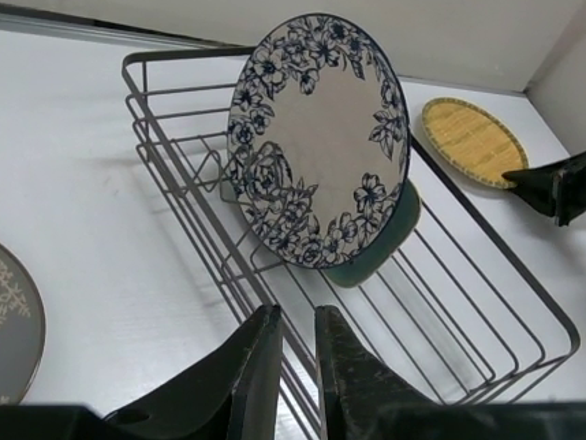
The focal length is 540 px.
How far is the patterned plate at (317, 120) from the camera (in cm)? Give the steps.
Actual span ≈ 21.0 cm
Opposite edges: (309, 267), (328, 15)
Span in pixels = √((328 − 309)² + (267 − 15)²) = 253 px
Distance from the camera = focal length × actual span / span in pixels = 540 × 21.0 / 253 = 44.8 cm
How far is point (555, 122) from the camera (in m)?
0.984
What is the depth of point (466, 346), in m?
0.554
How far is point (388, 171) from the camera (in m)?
0.412
